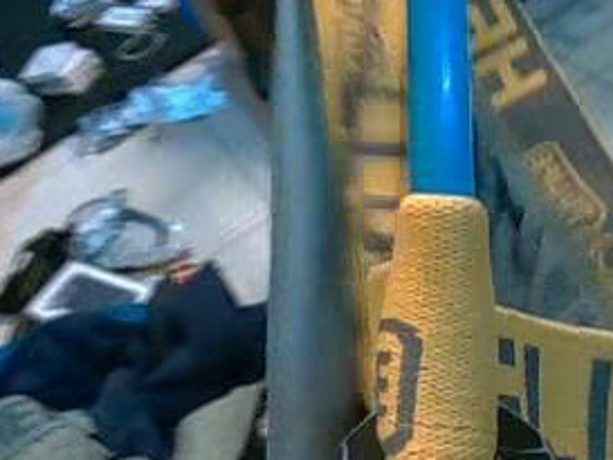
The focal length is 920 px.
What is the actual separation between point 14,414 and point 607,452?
396 mm

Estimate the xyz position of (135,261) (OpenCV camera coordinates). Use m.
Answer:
(-0.286, 0.056, 1.568)

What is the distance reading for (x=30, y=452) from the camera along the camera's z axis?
0.455 metres

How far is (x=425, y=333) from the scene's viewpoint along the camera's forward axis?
8.6 cm

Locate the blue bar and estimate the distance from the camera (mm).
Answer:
(436, 32), 109 mm

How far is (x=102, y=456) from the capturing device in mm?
452

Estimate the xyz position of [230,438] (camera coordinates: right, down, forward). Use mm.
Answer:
(-29, 81, 348)

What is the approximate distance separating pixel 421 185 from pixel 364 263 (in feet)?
0.077

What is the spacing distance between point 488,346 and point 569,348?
37 mm

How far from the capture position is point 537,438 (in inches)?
3.38

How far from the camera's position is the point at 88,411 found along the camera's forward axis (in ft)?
1.605

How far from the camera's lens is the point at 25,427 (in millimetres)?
463

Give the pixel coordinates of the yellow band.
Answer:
(436, 357)

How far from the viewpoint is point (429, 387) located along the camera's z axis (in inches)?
3.30

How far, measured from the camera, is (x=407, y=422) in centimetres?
8.3
